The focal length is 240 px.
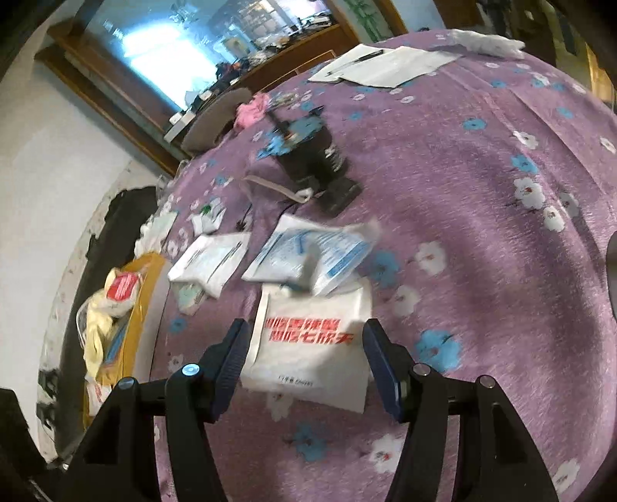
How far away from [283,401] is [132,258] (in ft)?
4.424

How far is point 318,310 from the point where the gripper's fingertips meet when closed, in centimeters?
1.2

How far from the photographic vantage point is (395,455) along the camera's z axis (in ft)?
0.257

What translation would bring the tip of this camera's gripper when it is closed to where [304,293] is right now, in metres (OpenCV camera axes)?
(-0.002, -0.017, 0.018)

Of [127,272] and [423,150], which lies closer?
[423,150]

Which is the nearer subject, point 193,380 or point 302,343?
point 193,380

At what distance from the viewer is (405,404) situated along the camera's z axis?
0.200 ft

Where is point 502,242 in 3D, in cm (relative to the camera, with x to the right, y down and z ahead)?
(10.8, -1.0, 9.7)

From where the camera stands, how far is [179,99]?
1179 mm

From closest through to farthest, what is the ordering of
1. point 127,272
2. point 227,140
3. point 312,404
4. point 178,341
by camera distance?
point 312,404 < point 178,341 < point 127,272 < point 227,140

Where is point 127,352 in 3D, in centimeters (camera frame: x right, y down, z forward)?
(-19.7, 10.1, 19.5)

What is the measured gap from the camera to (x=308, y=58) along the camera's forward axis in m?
0.804

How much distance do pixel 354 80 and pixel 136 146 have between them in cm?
162.2

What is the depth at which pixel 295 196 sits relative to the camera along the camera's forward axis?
0.616 ft

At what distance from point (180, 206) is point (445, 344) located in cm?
49.0

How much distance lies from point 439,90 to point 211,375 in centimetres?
32.5

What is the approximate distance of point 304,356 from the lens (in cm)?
12.4

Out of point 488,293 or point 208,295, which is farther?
point 208,295

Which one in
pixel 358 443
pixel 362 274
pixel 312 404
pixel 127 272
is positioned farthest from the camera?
pixel 127 272

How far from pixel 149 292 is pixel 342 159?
0.889 ft

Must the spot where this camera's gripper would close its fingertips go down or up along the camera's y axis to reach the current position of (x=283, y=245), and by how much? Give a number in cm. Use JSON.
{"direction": "up", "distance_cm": 4.7}

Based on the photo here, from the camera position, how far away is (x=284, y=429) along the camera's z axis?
0.377 ft

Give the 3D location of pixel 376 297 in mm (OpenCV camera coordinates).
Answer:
(39, 20, 129)

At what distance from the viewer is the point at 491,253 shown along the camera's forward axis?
0.326 feet

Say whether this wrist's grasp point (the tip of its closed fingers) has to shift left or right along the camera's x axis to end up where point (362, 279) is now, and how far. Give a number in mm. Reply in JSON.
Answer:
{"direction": "right", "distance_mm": 32}

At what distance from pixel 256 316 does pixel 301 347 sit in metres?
0.053

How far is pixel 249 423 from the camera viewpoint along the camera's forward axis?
0.416 feet
